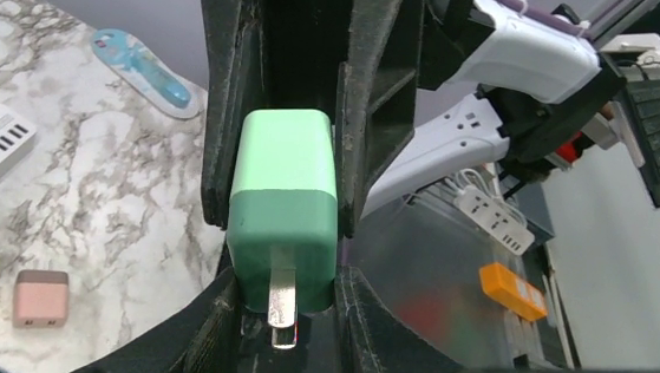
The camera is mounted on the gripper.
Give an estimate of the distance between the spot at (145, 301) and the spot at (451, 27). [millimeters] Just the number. 394
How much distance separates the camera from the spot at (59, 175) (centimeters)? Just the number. 53.5
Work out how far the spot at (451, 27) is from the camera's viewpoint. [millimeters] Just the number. 299
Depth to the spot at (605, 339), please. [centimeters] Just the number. 195.9
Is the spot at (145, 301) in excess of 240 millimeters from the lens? yes
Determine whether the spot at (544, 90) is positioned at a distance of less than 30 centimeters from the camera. no
